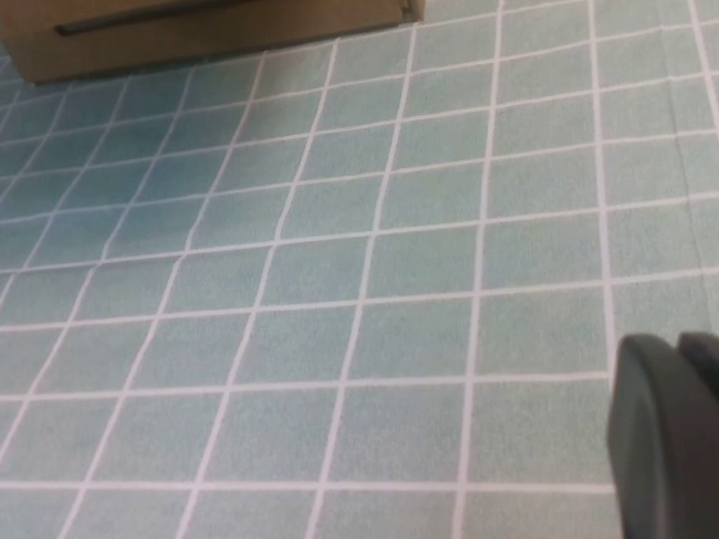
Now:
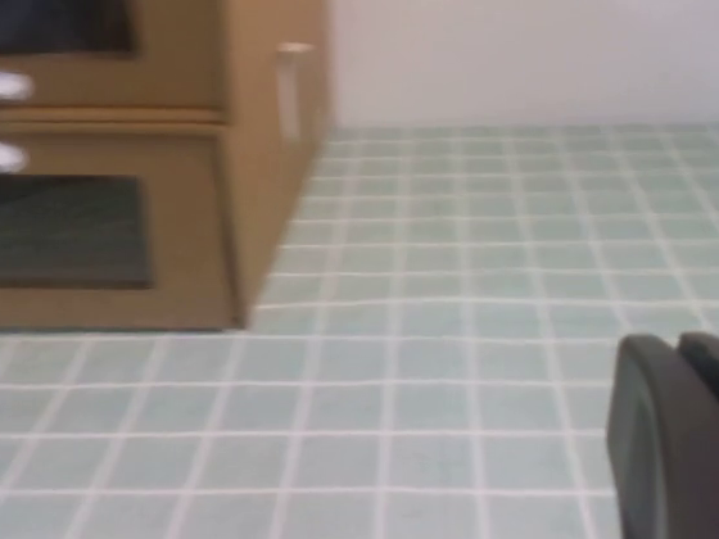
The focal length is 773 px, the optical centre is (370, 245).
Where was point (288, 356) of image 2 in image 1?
[469, 37]
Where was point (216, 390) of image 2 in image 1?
[397, 82]
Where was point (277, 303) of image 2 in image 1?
out of view
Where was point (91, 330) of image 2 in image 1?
[265, 50]
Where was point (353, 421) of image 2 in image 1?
[551, 84]
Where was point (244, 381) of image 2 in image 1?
[425, 69]
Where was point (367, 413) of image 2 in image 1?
[566, 74]
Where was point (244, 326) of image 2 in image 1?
[419, 18]
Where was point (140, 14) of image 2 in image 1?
out of view
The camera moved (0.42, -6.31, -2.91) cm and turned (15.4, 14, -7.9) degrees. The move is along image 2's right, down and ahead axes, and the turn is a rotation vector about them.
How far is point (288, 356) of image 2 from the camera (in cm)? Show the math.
In image 1: (469, 37)
Lens distortion: small
Without the rotation = (469, 37) rotated by (-15.4, -14, 7.9) degrees = (291, 252)
Parallax in y = 252 - 356 = -104 px
Pixels from centre = 252 - 245 = 7 px
Depth = (focal length * move down - pixels from centre * move ahead) / parallax = (773 * (-6.31) - 7 * (-2.91)) / (-104) = (-4877.63 - (-20.37)) / (-104) = -4857.26 / (-104) = 46.7 cm
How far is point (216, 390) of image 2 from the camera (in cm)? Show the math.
In image 1: (397, 82)
Lens distortion: small
Without the rotation = (397, 82) rotated by (-15.4, -14, 7.9) degrees = (214, 284)
Parallax in y = 284 - 390 = -106 px
Pixels from centre = 284 - 245 = 39 px
Depth = (focal length * move down - pixels from centre * move ahead) / parallax = (773 * (-6.31) - 39 * (-2.91)) / (-106) = (-4877.63 - (-113.49)) / (-106) = -4764.14 / (-106) = 44.9 cm
